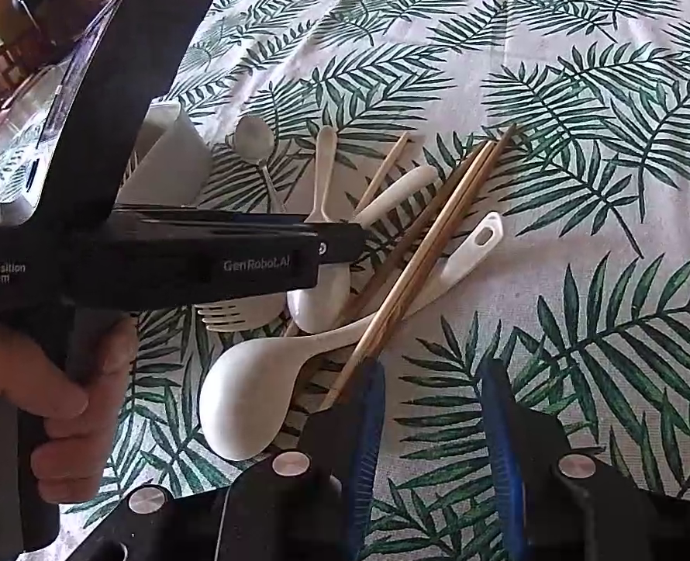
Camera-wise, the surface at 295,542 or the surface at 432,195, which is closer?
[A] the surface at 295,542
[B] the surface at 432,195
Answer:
[A] the surface at 295,542
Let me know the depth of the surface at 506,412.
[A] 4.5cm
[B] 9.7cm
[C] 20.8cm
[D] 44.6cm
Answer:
[B] 9.7cm
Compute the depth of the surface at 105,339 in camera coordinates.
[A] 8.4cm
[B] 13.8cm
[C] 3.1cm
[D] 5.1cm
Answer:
[B] 13.8cm
